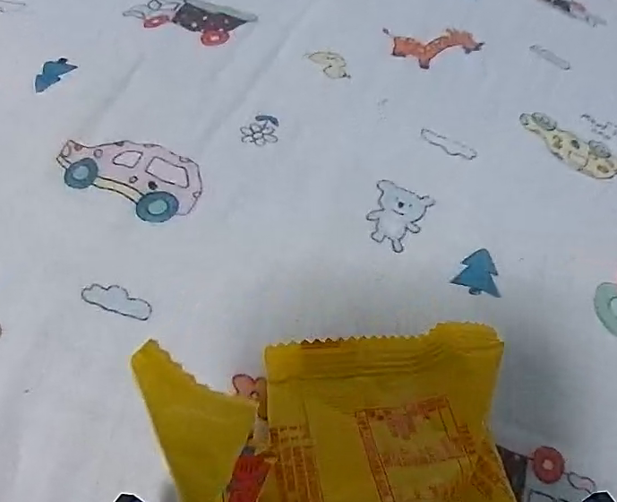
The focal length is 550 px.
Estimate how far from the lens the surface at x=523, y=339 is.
Around 16.2 centimeters.
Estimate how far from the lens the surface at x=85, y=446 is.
Around 12.9 centimeters.
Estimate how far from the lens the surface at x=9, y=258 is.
Around 15.5 centimeters.
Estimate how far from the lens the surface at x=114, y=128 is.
Around 18.6 centimeters.
